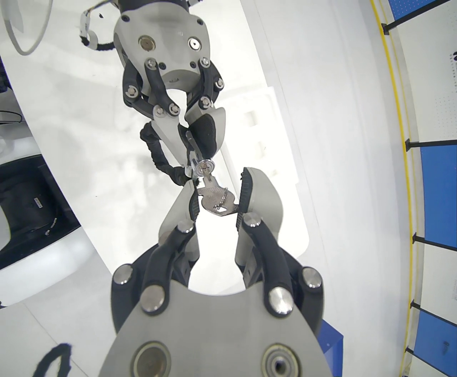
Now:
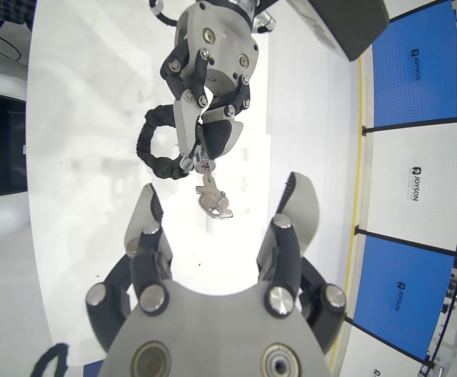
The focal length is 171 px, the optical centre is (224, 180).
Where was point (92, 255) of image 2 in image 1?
hidden
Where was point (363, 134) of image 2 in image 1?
[386, 33]
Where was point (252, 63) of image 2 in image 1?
[204, 40]
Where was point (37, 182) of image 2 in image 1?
[87, 219]
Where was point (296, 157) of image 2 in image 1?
[314, 92]
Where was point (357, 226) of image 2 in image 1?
[407, 140]
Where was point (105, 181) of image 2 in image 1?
[138, 197]
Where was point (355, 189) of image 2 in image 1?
[394, 100]
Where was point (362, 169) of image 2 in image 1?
[397, 74]
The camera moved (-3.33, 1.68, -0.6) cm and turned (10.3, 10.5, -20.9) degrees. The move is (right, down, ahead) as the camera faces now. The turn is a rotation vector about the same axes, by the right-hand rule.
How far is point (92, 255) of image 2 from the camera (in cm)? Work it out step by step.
In image 1: hidden, so can't triangulate
Estimated depth ≈ 35.5 cm
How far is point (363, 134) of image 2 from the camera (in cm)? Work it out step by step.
In image 1: (386, 33)
Lens distortion: too large to triangulate
Estimated depth ≈ 240.3 cm
